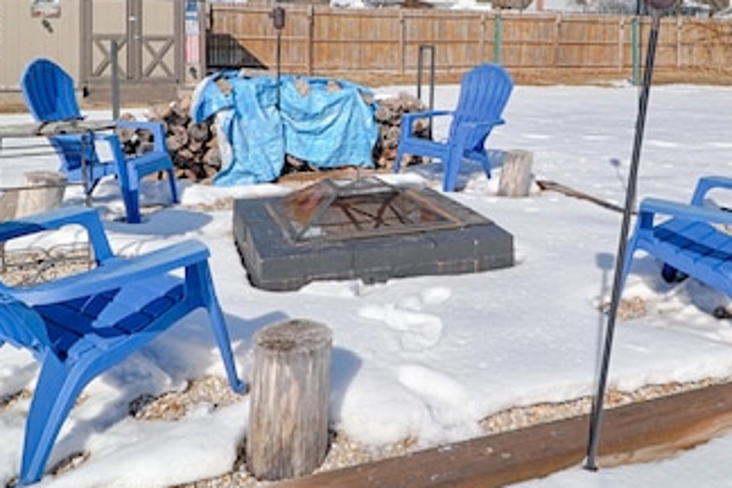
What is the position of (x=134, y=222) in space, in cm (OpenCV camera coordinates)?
(-128, -12, 521)

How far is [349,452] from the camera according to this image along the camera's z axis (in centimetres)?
244

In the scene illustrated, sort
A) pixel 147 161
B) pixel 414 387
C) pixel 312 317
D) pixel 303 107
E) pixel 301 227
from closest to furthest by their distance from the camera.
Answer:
pixel 414 387 → pixel 312 317 → pixel 301 227 → pixel 147 161 → pixel 303 107

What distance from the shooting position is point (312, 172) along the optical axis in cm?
721

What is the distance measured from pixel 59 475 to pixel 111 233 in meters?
2.59

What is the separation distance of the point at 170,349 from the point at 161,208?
287 cm

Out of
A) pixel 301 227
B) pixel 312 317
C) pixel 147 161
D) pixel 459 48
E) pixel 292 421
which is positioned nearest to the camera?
pixel 292 421

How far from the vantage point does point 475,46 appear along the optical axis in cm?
2147

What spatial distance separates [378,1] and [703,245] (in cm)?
3919

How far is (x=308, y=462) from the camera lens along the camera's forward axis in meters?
2.30

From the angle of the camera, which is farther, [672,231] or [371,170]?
[371,170]

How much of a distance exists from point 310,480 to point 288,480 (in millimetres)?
104

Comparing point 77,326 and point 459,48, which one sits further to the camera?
point 459,48

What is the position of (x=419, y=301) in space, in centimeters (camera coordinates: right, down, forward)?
(22, 23, 358)

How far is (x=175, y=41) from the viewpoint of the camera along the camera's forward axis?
54.8 feet

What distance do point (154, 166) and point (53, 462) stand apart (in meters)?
3.30

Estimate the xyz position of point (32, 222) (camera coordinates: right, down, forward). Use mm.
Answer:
(-1046, -69, 2989)

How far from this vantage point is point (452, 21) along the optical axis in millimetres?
21077

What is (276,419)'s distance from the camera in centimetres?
227

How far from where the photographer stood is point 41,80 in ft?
20.5

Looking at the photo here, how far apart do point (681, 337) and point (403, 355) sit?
40.3 inches

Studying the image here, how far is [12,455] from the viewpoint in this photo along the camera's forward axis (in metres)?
2.45

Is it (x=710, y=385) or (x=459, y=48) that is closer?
(x=710, y=385)
